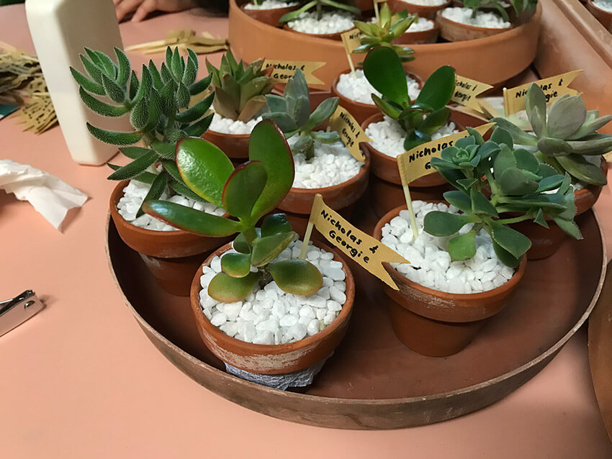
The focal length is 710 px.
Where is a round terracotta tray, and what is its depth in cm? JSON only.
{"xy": [380, 355], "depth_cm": 36.1}
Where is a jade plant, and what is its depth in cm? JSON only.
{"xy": [245, 211], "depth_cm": 27.7}
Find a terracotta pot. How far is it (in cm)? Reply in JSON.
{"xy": [276, 352], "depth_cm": 29.2}
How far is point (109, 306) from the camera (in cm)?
38.1
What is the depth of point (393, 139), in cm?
43.5
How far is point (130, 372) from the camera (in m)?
0.35
